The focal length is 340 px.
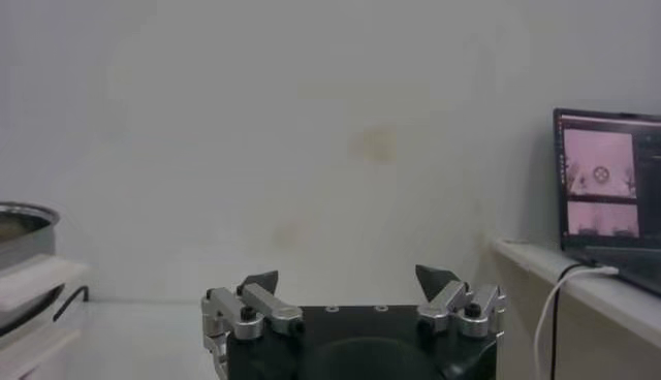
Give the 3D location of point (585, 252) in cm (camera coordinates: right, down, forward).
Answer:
(39.8, 8.8, 53.2)

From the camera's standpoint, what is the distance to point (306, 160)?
605 mm

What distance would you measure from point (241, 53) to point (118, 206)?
1.123ft

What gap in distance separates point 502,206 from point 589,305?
0.856ft

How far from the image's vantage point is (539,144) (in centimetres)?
63.2

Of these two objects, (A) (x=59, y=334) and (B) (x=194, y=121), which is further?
(B) (x=194, y=121)

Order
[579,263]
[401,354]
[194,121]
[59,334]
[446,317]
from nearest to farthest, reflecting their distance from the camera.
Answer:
[401,354] < [446,317] < [59,334] < [579,263] < [194,121]

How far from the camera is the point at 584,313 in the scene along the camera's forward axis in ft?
2.19

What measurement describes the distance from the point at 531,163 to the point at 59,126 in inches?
33.13

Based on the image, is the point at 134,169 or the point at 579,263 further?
the point at 134,169

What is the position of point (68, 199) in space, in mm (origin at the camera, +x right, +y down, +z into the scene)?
(-465, 6, 592)

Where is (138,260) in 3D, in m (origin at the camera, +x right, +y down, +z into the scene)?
(-0.351, 0.116, 0.611)

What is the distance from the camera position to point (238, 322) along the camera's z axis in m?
0.14

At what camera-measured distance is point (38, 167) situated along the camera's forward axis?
1.909 ft

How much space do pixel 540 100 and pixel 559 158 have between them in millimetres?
114

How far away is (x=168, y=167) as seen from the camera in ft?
1.94

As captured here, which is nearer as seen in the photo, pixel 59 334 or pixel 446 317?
pixel 446 317

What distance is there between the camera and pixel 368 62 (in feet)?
1.93

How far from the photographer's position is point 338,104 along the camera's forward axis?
59.4 cm

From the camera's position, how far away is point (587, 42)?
2.008ft

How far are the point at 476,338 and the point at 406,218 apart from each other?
1.627 feet

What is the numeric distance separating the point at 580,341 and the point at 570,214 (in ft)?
0.94

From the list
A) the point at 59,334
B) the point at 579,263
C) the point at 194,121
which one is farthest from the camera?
the point at 194,121
